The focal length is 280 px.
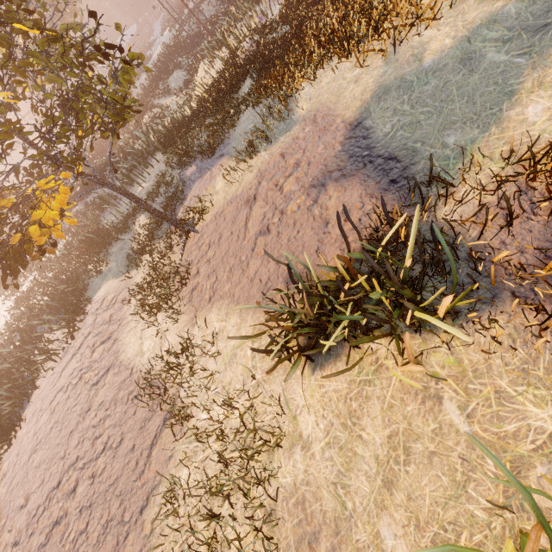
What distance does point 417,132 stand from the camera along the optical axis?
4.45 m

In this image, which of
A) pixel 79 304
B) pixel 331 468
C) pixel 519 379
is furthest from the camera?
pixel 79 304

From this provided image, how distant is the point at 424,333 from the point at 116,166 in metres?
21.7

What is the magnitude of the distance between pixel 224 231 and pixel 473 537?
669 cm

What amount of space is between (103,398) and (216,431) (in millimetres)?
3830

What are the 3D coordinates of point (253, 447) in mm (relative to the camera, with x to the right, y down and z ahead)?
(-331, 2480, 3998)

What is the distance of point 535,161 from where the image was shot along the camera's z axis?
9.86 ft

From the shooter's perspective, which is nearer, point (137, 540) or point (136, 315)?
point (137, 540)

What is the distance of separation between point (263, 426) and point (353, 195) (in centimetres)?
399

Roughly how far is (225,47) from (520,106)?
18678 millimetres

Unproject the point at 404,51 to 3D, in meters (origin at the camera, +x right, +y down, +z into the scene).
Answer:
(2.50, -4.38, 5.38)

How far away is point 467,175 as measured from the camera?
12.0 ft

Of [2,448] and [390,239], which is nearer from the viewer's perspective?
[390,239]

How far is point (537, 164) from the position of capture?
290cm

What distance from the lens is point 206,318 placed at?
622cm

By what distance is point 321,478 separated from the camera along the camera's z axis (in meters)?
3.39

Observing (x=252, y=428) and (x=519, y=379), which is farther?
(x=252, y=428)

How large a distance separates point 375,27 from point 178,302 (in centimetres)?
788

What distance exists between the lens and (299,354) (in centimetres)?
405

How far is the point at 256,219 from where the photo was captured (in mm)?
6496

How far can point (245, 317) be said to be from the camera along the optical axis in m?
5.44

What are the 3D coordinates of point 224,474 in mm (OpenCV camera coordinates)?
(-761, 2949, 4094)

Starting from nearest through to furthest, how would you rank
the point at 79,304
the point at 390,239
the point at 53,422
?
1. the point at 390,239
2. the point at 53,422
3. the point at 79,304
